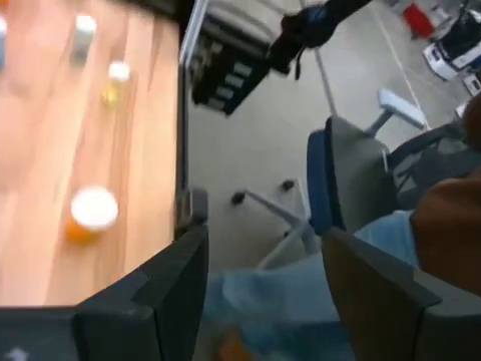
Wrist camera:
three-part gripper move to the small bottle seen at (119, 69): 17 centimeters left, 5 centimeters up and 37 centimeters forward
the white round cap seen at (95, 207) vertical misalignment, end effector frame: 8 centimeters down
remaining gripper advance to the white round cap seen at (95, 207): 21 centimeters
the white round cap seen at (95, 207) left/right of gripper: Left
